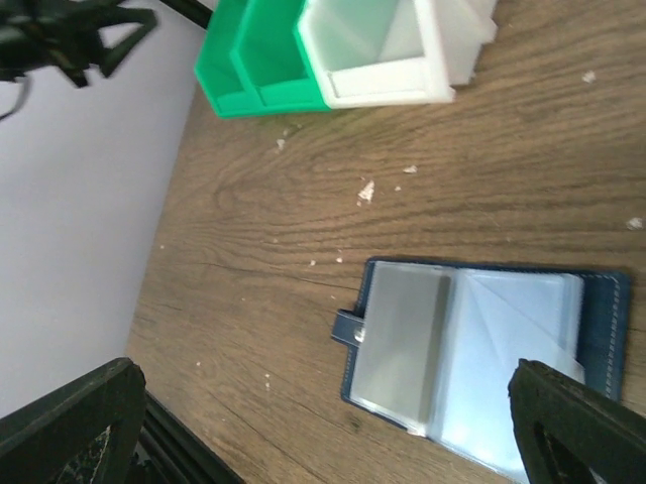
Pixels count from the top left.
* **the card holder at pixel x=475, y=374 depth from viewpoint:** 201 mm
* **real distance the spot at x=391, y=463 to the card holder at pixel x=475, y=374:** 86 mm
* **3D distance between the spot at x=398, y=227 and the spot at x=381, y=115:** 104 mm
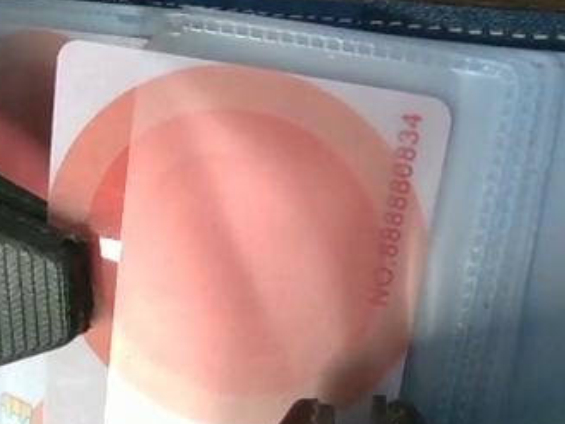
* **the gripped credit card at pixel x=243, y=251 depth from viewpoint:** 97 mm
* **real distance the spot at x=541, y=9 to the gripped credit card at pixel x=243, y=251:** 53 mm
* **3D distance between the spot at x=340, y=230 and the spot at x=371, y=121:** 15 mm
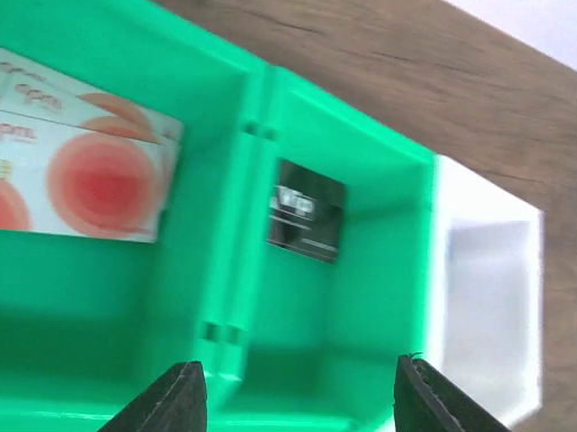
* **the spot at x=415, y=366 depth from viewpoint:** 84 mm
* **real distance the black card at pixel x=306, y=210 to the white bin at pixel x=488, y=276:** 161 mm
* **3D distance between the spot at x=352, y=116 and the spot at x=77, y=39:** 132 mm
